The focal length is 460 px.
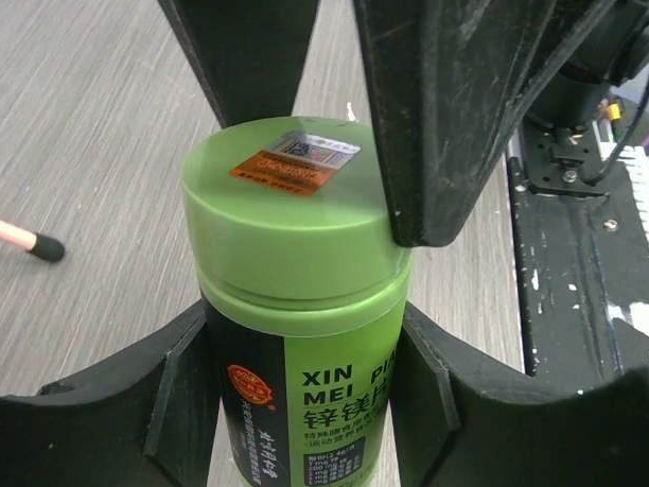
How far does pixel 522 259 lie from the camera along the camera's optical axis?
381 mm

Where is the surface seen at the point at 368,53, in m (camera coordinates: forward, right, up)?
(0.061, 0.006, 0.025)

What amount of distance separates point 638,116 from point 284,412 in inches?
16.49

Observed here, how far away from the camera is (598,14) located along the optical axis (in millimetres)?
73

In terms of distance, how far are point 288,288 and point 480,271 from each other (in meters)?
0.32

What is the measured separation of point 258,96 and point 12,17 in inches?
24.76

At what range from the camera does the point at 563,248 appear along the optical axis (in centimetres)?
38.6

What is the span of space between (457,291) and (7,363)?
13.51 inches

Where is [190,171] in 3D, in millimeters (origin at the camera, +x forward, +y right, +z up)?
(91, -27, 14)

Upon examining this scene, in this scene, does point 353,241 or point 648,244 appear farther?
point 648,244

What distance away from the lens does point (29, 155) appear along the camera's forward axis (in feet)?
1.43

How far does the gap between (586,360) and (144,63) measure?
1.701ft

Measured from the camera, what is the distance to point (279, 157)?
0.10 meters

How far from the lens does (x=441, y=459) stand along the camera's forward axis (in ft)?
0.27

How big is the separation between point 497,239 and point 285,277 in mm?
345

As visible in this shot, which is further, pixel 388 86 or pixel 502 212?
pixel 502 212

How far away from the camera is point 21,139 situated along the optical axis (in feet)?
1.46

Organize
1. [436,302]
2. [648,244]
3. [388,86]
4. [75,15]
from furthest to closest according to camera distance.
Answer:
[75,15] > [648,244] > [436,302] > [388,86]

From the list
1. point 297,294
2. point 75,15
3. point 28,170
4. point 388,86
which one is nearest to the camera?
point 388,86

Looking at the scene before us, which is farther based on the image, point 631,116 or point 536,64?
point 631,116

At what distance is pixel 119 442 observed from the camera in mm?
64

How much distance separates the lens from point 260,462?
0.12m

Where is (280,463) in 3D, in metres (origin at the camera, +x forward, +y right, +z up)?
(0.117, -0.011, -0.056)
